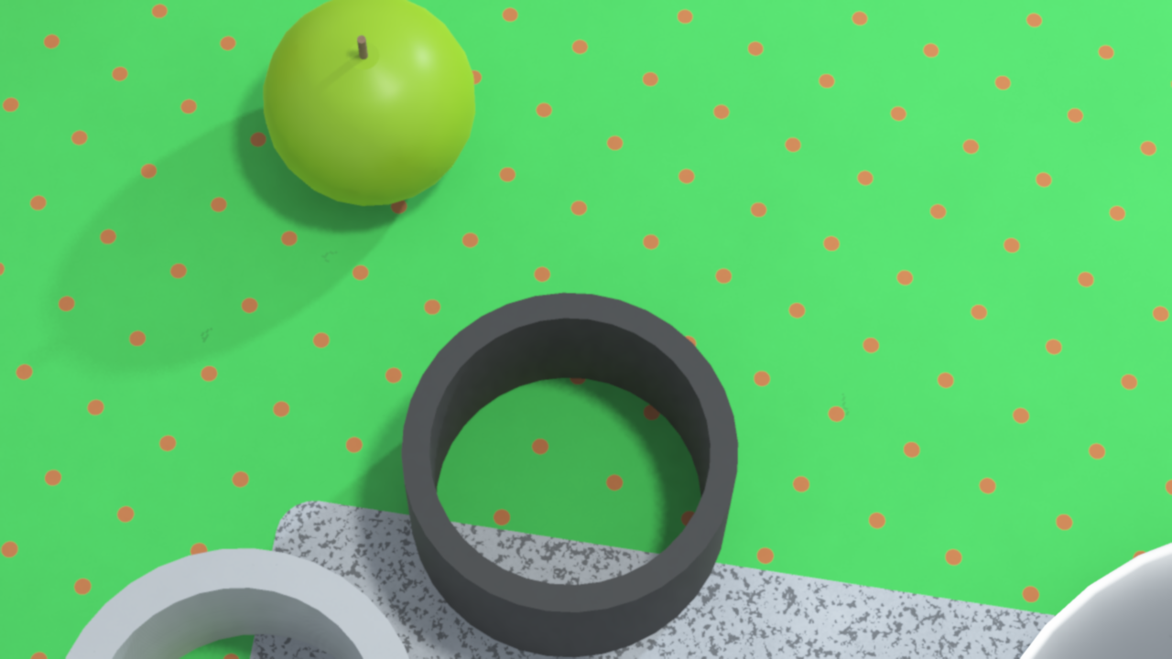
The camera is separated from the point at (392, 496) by 79.4 cm.
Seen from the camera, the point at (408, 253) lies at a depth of 82.1 cm.
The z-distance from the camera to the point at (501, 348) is 77.0 cm.
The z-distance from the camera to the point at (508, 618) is 75.0 cm.
